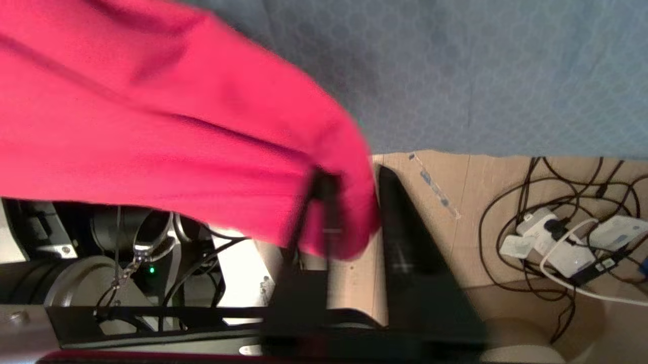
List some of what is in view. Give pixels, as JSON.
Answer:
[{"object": "garment", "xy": [176, 111]}]

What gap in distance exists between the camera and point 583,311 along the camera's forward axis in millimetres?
812

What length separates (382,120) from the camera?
161mm

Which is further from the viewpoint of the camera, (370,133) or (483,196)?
(483,196)

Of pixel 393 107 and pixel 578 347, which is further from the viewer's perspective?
pixel 578 347

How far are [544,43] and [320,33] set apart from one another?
89mm

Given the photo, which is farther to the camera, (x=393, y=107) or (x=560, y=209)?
(x=560, y=209)

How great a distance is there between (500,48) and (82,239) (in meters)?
0.65

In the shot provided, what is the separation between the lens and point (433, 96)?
14.9 cm

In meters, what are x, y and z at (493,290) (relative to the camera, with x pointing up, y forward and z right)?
(-0.265, 0.807, 0.415)

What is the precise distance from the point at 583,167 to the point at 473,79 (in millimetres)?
694

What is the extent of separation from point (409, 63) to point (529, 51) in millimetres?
47

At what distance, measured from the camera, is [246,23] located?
12.8cm

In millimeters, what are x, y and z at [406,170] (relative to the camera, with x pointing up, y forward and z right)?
(29, 685, 167)

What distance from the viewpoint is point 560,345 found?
0.87 m

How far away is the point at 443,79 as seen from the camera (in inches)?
5.58

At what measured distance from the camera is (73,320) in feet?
0.78

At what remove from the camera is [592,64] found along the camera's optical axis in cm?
13.6
